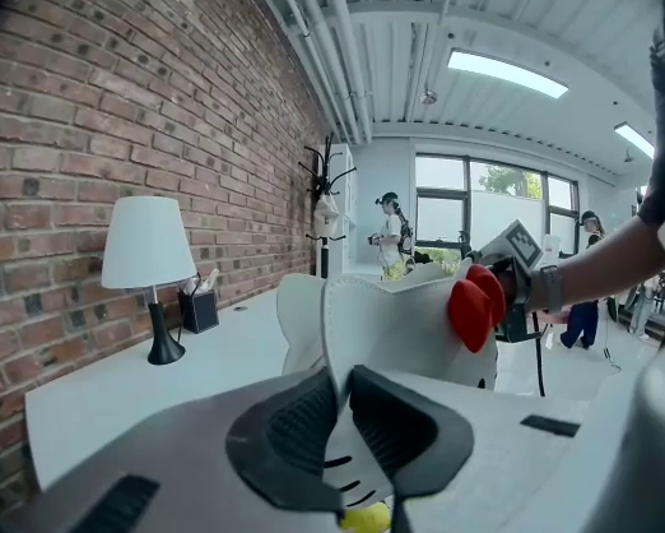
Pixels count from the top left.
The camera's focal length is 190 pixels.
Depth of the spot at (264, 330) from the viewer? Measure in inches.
About 22.7 in from the camera.
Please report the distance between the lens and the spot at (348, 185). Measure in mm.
1724 mm, roughly.
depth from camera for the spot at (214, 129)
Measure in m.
Its depth is about 0.615 m.
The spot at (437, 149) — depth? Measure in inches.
Its depth is about 102.4 in.
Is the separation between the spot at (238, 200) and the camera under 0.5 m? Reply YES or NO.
NO
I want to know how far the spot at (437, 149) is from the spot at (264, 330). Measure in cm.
About 347.6 cm apart.
